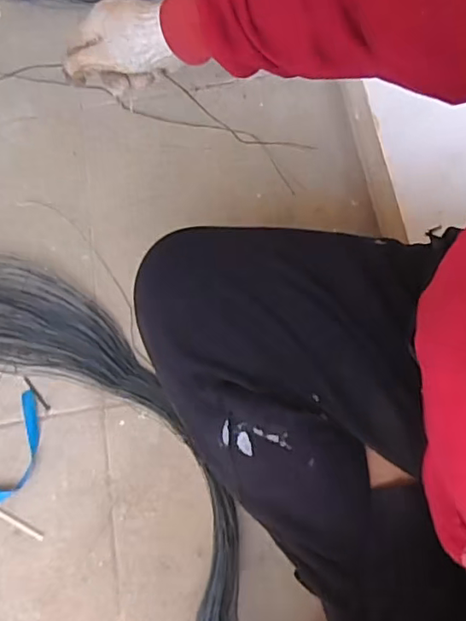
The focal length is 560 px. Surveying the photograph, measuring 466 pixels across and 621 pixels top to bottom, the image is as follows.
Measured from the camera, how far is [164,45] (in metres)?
0.46

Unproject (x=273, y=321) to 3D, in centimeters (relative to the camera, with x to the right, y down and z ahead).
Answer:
(3.2, 0.7, 43.4)

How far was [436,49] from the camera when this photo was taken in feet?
1.04

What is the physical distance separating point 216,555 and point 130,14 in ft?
1.68

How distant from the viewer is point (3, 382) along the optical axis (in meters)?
0.65

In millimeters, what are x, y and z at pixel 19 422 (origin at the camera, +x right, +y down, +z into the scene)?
(-231, 119, 641)

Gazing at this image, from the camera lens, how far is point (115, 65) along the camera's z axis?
478 millimetres

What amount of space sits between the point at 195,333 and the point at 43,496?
1.000ft

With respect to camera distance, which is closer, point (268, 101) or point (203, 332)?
point (203, 332)

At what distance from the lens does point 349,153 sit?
65.3 cm

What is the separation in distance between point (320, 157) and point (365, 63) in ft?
0.90

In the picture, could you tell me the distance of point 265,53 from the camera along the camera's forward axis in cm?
41.6

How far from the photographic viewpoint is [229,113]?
684 mm

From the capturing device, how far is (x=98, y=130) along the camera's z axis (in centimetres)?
69.8

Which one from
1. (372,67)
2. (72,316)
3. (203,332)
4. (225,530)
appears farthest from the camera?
(72,316)

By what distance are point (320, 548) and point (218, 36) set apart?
419 millimetres

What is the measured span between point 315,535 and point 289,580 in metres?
0.15

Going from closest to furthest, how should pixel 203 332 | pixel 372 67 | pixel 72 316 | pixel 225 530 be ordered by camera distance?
pixel 372 67
pixel 203 332
pixel 225 530
pixel 72 316

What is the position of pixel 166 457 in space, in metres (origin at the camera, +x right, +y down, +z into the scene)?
(-0.069, 0.153, 0.618)

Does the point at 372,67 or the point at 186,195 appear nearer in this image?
the point at 372,67

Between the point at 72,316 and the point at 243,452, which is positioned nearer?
the point at 243,452

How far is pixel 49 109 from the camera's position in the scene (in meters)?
0.70

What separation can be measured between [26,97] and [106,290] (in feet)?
0.91
